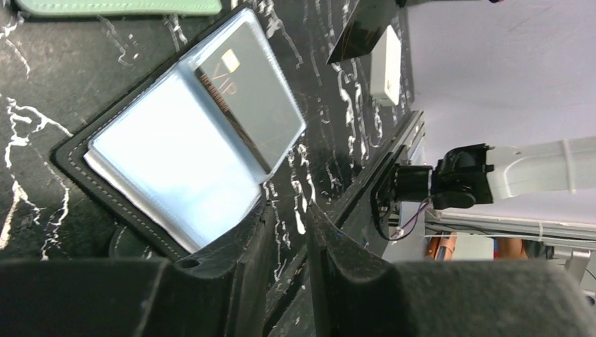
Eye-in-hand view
The spot at <322, 246> has a depth from the camera of 9.1 centimeters.
In camera coordinates, the spot at <512, 142> has a depth of 65.9 centimeters.
Relative to the camera, the spot at <517, 107> sits at a depth of 62.4 centimeters.
From the viewpoint of this photo, the spot at <223, 155> is 18.2 centimeters away.
Measured point to point, the spot at <512, 142> and the spot at <517, 107> are 7.9 centimeters apart.
The range from the camera to the spot at <433, 264> is 3.4 centimeters.
Along the camera's viewing axis, the spot at <262, 145> is 20.4 centimeters out.
